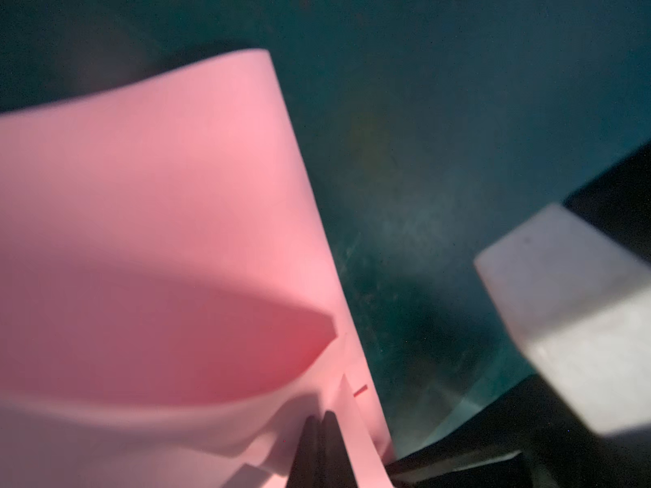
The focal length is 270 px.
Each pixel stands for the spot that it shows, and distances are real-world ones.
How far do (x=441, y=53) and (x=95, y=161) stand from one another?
109 mm

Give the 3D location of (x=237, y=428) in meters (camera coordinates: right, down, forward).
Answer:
(-0.026, 0.050, 0.076)

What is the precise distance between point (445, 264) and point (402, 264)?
2.8cm

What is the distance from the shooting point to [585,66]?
0.165 metres

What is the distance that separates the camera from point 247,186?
70mm

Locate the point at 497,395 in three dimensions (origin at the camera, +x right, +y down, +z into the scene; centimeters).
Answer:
(11.2, 9.3, 17.6)

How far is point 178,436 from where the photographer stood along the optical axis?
0.222 ft

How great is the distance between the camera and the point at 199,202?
6.4 cm

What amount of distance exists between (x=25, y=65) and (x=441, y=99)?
0.112 metres

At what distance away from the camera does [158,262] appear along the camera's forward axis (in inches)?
2.42

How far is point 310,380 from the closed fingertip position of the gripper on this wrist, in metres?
0.014

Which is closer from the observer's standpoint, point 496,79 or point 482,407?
point 496,79

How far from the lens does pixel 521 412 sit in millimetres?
104

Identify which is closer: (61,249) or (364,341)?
(61,249)

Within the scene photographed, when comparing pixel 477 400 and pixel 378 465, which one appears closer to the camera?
pixel 378 465

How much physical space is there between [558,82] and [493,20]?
68mm

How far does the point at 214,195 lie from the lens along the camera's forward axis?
0.066 m

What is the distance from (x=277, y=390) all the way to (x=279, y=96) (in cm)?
7.8

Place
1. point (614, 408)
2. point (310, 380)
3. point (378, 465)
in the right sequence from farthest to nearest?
point (378, 465), point (310, 380), point (614, 408)

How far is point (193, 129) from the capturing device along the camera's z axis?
6.2 cm

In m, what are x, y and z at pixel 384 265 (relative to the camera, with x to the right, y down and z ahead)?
(0.022, 0.008, 0.101)

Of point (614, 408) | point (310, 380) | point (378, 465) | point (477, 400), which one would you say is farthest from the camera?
point (477, 400)

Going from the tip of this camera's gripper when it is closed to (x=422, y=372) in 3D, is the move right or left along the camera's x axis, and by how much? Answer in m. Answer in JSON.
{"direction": "right", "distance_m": 0.047}

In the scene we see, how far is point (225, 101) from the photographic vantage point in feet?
0.211

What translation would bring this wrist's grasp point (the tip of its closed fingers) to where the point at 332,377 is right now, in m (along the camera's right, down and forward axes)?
(0.005, -0.011, 0.002)

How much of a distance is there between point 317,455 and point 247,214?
6.2 centimetres

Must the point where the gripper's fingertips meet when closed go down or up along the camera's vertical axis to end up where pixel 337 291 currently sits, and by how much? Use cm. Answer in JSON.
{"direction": "up", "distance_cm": 4.0}
